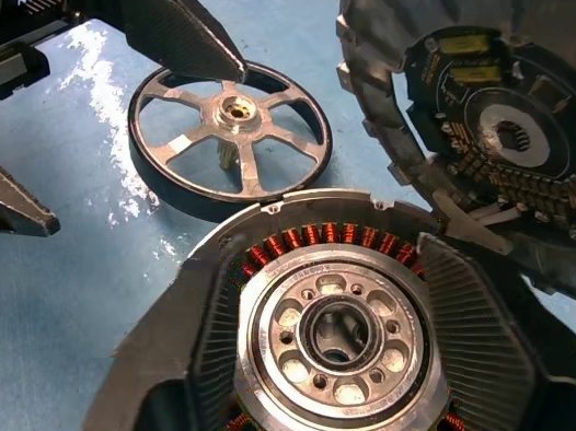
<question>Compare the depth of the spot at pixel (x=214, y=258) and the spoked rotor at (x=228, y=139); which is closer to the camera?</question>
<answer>The spot at pixel (x=214, y=258)</answer>
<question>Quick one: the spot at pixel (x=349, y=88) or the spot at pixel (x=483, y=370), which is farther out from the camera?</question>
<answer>The spot at pixel (x=349, y=88)</answer>
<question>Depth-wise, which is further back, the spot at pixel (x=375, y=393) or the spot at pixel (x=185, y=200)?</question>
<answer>The spot at pixel (x=185, y=200)</answer>
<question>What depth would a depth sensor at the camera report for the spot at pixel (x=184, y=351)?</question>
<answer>0.066 m</answer>
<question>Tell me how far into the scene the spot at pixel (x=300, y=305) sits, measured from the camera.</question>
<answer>0.124 m</answer>
